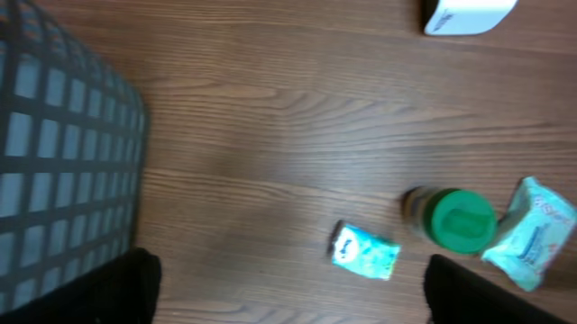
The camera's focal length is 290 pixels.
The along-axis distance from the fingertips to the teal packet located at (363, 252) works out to 197 millimetres.
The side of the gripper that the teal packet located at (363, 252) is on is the right.
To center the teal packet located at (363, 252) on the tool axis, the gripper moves 89 millimetres right and 179 millimetres down.
